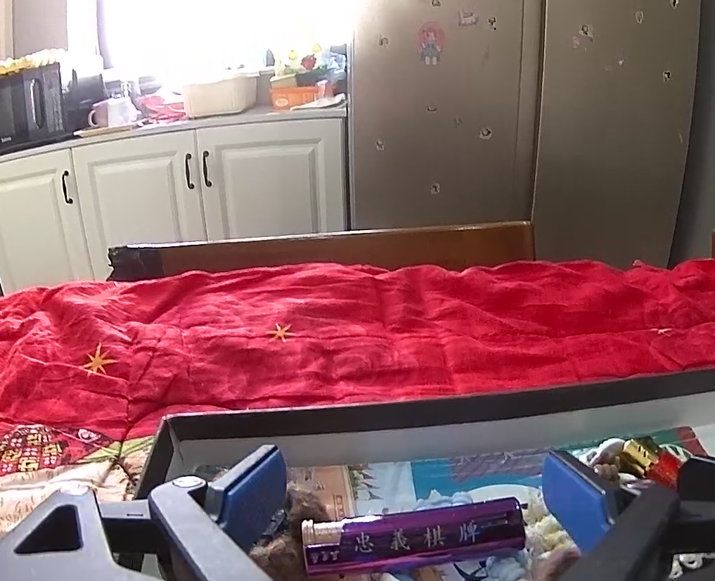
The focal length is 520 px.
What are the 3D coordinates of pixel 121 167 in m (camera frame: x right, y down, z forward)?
(-0.765, -0.402, 1.533)

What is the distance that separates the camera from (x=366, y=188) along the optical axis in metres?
1.248

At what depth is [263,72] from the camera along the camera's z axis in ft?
5.137

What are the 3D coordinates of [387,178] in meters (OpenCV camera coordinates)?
(0.069, -0.270, 1.238)

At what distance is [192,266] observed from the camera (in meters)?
0.553

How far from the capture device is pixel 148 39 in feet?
5.853

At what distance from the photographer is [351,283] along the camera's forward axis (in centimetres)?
40.5

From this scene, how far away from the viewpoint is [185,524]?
0.278ft

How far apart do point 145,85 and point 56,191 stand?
1.620ft

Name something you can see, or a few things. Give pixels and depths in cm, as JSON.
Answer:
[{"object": "red cloth", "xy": [354, 332], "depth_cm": 35.6}, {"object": "shallow black box", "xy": [440, 418], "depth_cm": 23.5}, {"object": "purple lighter", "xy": [415, 534], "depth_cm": 17.0}]

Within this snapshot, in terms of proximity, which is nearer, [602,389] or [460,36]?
[602,389]

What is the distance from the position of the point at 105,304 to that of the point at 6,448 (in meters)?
0.156

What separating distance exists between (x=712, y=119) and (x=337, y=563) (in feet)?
4.905

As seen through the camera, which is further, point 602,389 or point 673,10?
point 673,10

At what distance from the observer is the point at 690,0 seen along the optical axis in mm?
1026

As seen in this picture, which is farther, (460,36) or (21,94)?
(21,94)

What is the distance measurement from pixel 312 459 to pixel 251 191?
144.3cm

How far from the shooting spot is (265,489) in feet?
0.412
